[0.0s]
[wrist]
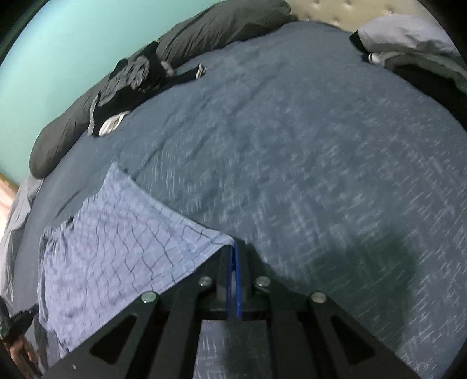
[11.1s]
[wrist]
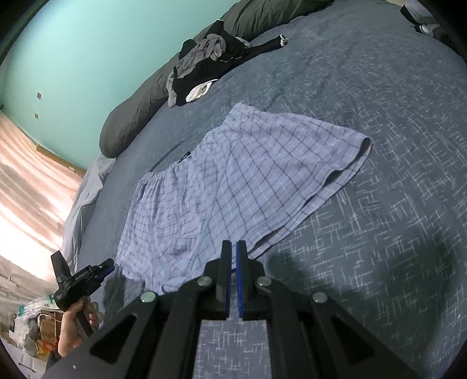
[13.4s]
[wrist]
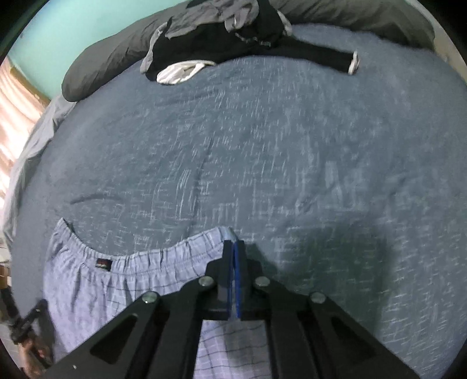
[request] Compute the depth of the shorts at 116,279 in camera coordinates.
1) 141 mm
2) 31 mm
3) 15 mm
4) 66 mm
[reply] 1
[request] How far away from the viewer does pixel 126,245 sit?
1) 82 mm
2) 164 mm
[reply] 2
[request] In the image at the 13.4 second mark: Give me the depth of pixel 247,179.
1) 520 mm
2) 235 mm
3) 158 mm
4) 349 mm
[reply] 3
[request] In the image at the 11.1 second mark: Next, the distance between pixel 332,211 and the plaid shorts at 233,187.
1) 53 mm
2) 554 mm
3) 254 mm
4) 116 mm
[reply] 4
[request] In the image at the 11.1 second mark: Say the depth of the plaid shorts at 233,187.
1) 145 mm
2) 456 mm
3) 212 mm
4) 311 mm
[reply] 3
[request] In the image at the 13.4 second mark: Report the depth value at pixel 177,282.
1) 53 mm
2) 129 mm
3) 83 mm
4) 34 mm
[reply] 2
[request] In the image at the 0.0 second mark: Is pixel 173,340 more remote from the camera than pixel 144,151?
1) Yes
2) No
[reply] 2
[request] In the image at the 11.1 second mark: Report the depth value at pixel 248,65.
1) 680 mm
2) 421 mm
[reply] 2
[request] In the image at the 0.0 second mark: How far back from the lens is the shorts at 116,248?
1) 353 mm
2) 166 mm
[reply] 2
